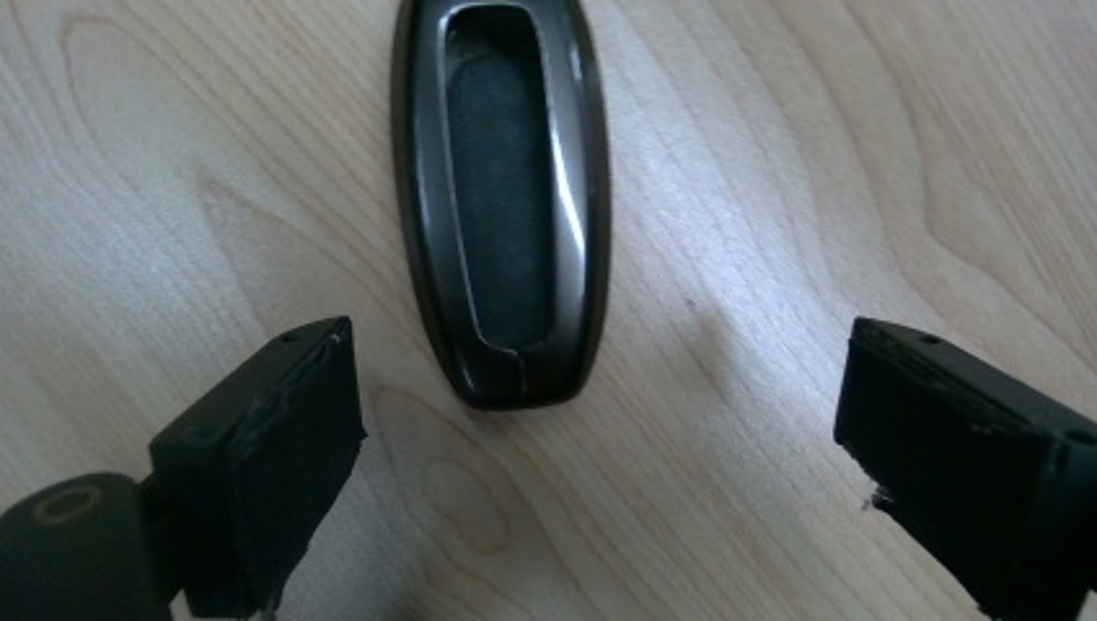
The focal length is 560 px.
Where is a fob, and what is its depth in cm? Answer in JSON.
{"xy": [503, 195], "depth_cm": 10.7}
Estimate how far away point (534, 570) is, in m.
0.128
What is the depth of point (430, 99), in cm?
10.4
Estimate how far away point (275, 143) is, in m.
0.121
